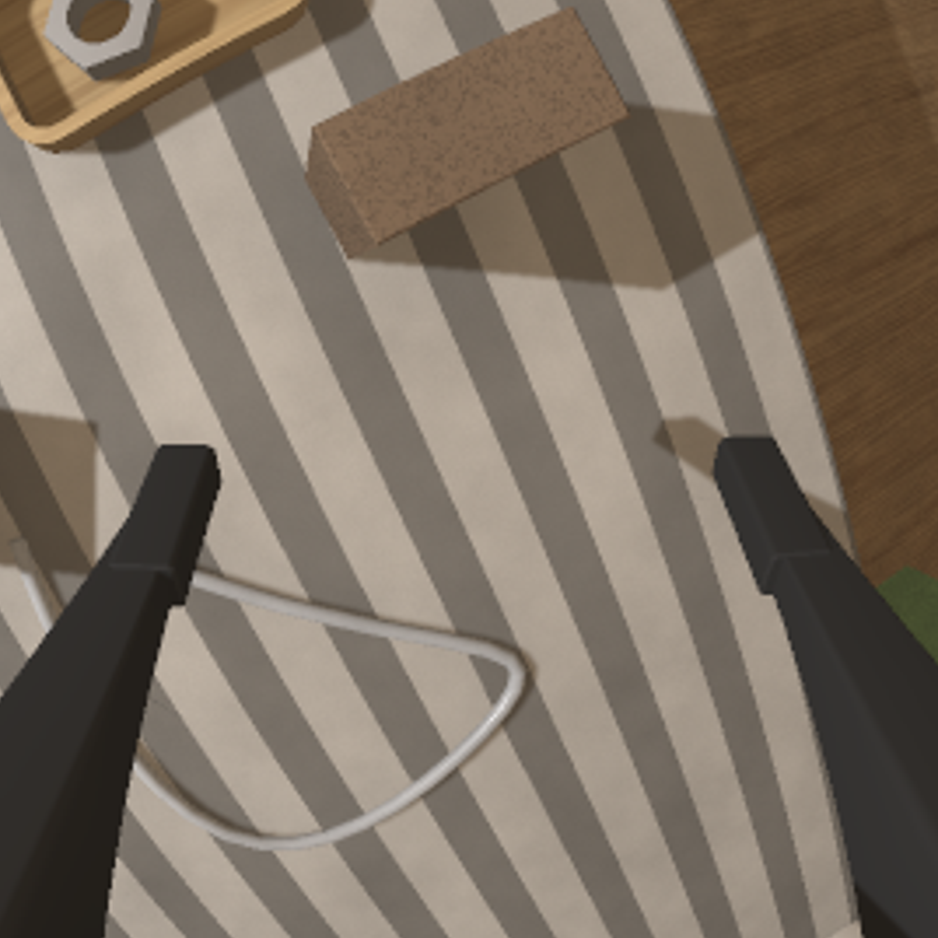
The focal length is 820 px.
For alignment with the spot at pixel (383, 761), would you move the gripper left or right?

Confirmed: left.

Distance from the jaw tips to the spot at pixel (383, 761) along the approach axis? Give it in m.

Close to 0.050 m.

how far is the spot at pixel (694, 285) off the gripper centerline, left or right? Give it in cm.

8.8 cm right, approximately.

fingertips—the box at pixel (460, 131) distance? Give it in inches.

That's about 3.0 in.

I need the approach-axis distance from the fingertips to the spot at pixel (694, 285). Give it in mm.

I'd say 146 mm.

